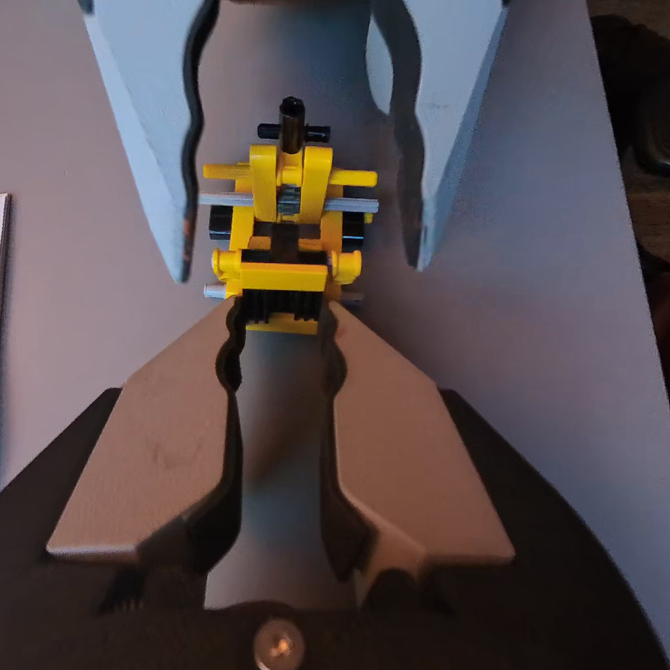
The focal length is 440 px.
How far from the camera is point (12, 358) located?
0.468 feet

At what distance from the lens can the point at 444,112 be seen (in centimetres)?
11.3

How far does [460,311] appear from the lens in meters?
0.167

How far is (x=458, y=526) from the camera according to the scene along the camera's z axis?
0.069 m

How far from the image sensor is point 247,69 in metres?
0.188

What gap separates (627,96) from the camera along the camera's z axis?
0.564 metres

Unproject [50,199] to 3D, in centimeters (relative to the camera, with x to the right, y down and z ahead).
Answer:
(-11.3, -5.3, 16.1)

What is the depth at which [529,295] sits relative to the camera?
0.172 m

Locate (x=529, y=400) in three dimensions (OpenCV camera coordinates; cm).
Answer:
(6.6, 2.3, 16.0)

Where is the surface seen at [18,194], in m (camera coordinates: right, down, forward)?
(-0.126, -0.056, 0.161)

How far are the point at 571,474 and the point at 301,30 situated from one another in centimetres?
21.0

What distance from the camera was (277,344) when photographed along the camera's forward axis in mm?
155

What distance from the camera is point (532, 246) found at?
0.583ft

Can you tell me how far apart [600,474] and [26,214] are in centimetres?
22.8

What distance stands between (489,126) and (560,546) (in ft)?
0.569
